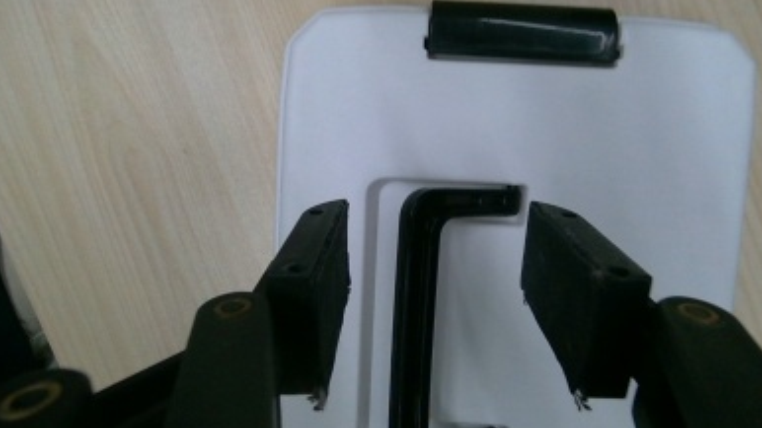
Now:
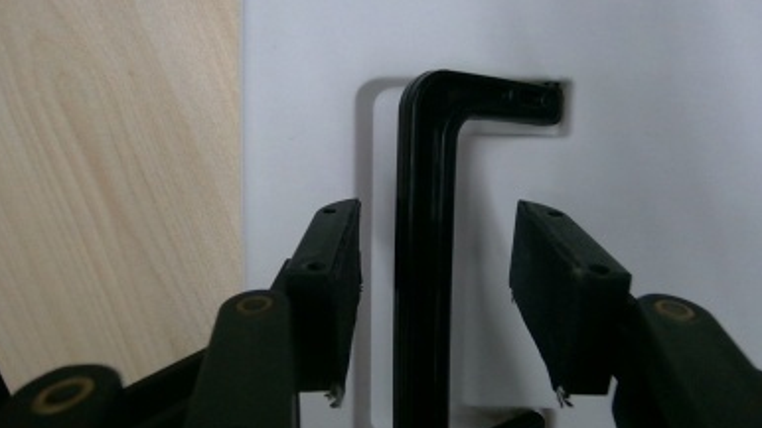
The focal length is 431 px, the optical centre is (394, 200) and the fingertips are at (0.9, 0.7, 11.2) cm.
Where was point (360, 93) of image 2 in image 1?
[370, 188]
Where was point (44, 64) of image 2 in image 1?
[117, 141]
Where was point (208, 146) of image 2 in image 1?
[245, 210]
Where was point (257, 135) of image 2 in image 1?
[291, 214]
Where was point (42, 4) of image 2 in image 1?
[119, 95]
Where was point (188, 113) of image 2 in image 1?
[231, 184]
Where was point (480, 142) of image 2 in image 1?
[459, 233]
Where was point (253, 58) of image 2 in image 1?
[290, 157]
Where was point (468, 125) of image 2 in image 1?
[450, 222]
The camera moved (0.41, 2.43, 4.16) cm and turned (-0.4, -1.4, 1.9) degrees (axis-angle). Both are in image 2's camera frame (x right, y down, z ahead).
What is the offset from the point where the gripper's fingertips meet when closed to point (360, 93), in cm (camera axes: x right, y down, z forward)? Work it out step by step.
Same point in image 1: (370, 188)
Lens distortion: small
Corrected for the turn = (370, 188) rotated by (0.4, 1.4, -1.9) degrees = (380, 186)
Disparity in y = 186 - 93 = 93 px
Pixels from centre = 186 - 200 = -14 px
Depth = (focal length * move down - pixels from centre * move ahead) / disparity = (431 * 2.43 - (-14) * 4.16) / 93 = (1047.33 - (-58.24)) / 93 = 1105.57 / 93 = 11.9 cm
Right of the camera = (x - centre x) * depth / focal length = (360 - 394) * 11.9 / 431 = -0.9 cm
Down from the camera = (y - centre y) * depth / focal length = (93 - 200) * 11.9 / 431 = -3.0 cm
From the fingertips = (right, down, depth) - fingertips = (-0.9, -3.0, 11.9) - (0.9, 0.7, 11.2) = (-1.8, -3.7, 0.7) cm
Between the fingers? no
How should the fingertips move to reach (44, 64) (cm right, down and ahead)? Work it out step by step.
Same point in image 1: (117, 141)
Lens distortion: small
Corrected for the turn = (117, 141) rotated by (0.4, 1.4, -1.9) degrees = (130, 148)
Disparity in x = 130 - 44 = 86 px
Pixels from centre = 130 - 394 = -264 px
Depth = (focal length * move right - pixels from centre * move ahead) / disparity = (431 * 0.41 - (-264) * 4.16) / 86 = (176.71 - (-1098.24)) / 86 = 1274.95 / 86 = 14.8 cm
Right of the camera = (x - centre x) * depth / focal length = (44 - 394) * 14.8 / 431 = -12.0 cm
Down from the camera = (y - centre y) * depth / focal length = (64 - 200) * 14.8 / 431 = -4.7 cm
From the fingertips = (right, down, depth) - fingertips = (-12.0, -4.7, 14.8) - (0.9, 0.7, 11.2) = (-12.9, -5.4, 3.6) cm
Between the fingers? no
